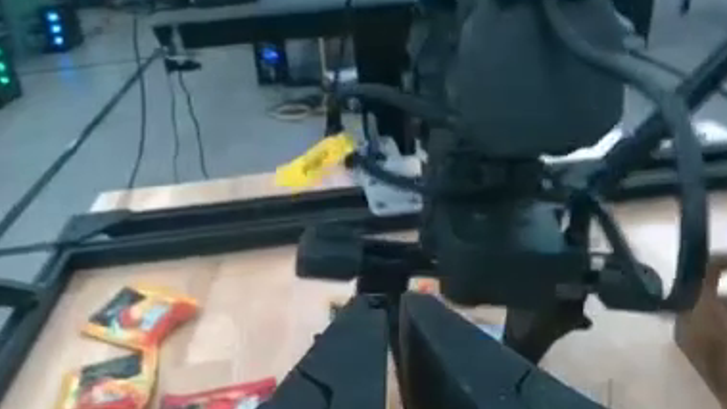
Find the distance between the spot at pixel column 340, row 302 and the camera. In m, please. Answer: 0.49
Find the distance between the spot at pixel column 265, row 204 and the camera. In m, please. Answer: 0.61
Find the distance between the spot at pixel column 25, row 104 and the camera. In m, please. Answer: 4.30
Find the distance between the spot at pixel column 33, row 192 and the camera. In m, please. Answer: 2.87
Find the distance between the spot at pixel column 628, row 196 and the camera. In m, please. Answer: 0.60
